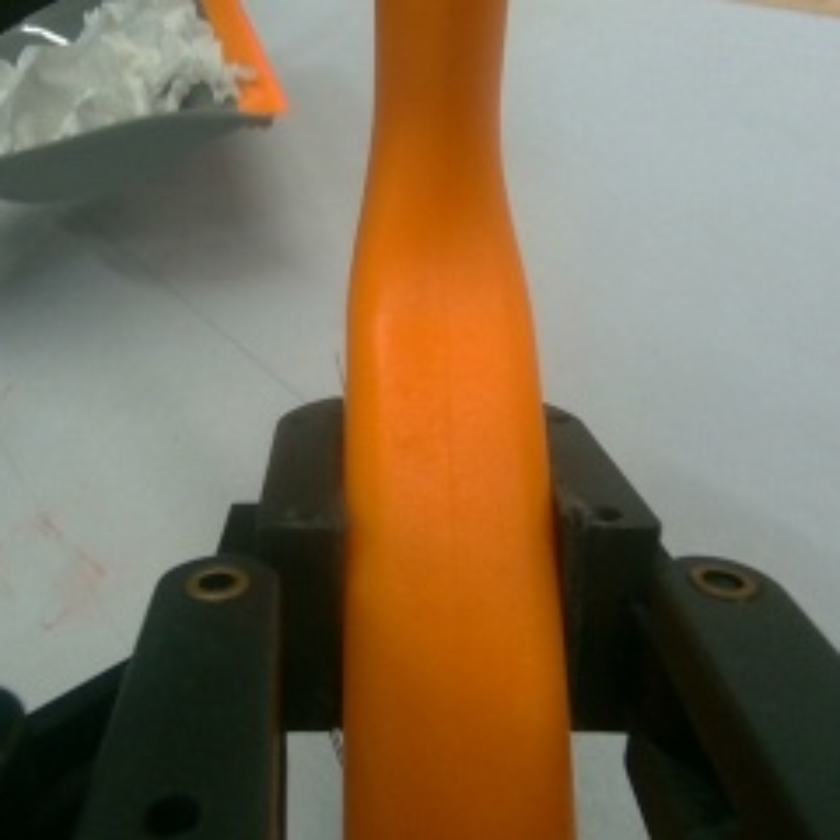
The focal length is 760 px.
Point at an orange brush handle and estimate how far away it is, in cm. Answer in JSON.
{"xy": [456, 684], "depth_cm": 7.2}
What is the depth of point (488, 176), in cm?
9.5
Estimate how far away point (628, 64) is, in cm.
35.8
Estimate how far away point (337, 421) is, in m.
0.10
